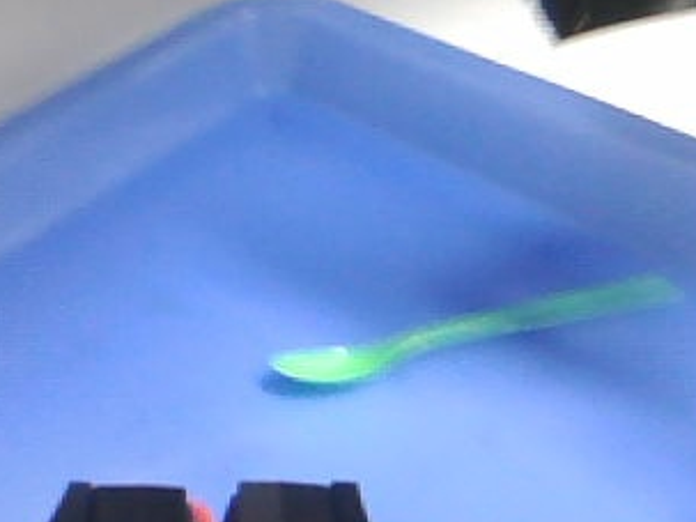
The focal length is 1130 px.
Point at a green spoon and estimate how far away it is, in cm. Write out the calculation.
Location: (364, 359)
Endpoints: (283, 375), (679, 289)
Size in pixels = √((679 − 283)² + (375 − 289)²) = 405 px
Actual size ≈ 11.3 cm
Depth = focal length × actual size ÷ size in pixels = 1130 × 11.3 ÷ 405 = 31.5 cm
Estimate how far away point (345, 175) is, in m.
0.371
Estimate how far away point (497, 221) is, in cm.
34.5
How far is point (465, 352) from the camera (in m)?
0.305
